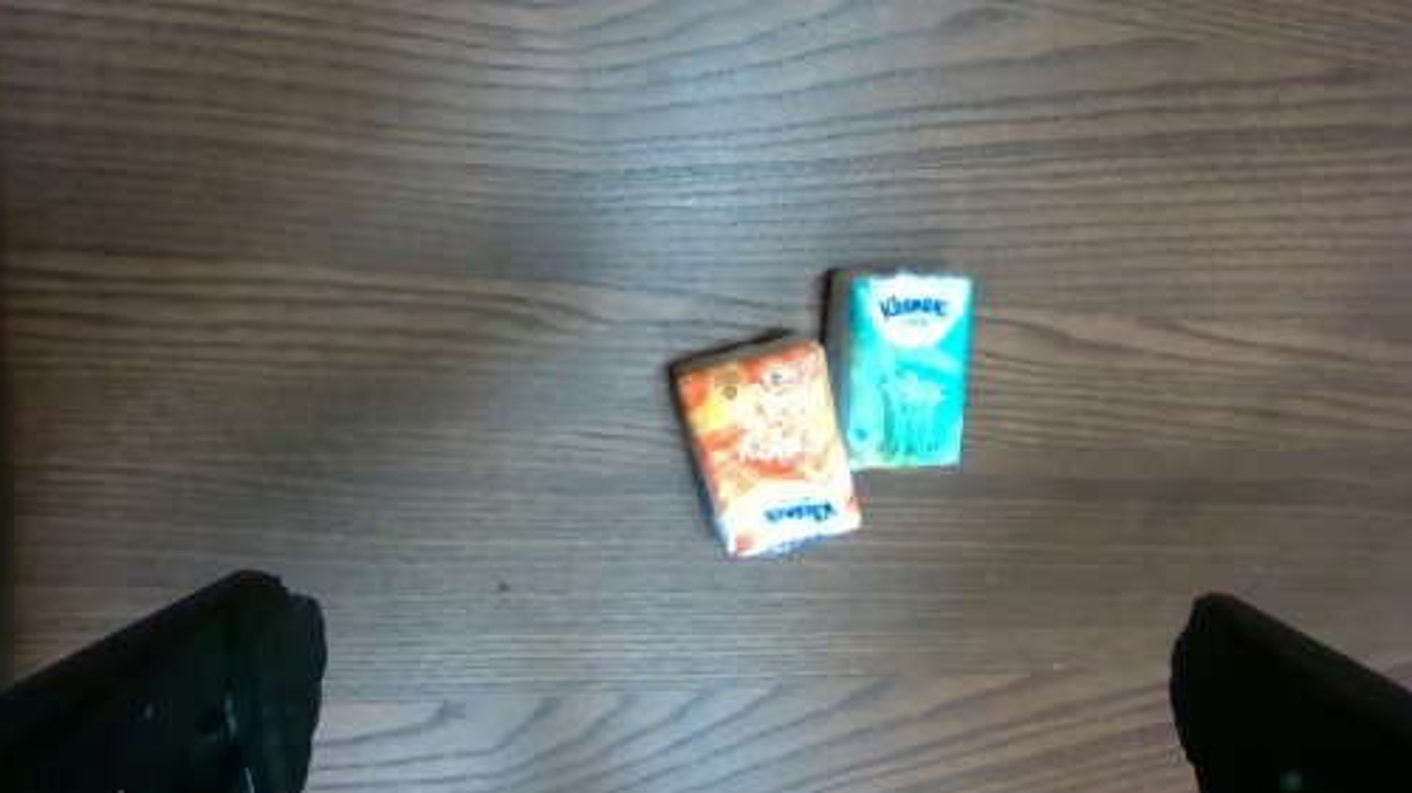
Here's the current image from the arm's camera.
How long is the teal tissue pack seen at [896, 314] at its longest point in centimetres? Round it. about 7 cm
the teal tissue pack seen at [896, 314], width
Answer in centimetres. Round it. about 5 cm
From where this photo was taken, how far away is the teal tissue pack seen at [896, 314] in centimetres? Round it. about 34 cm
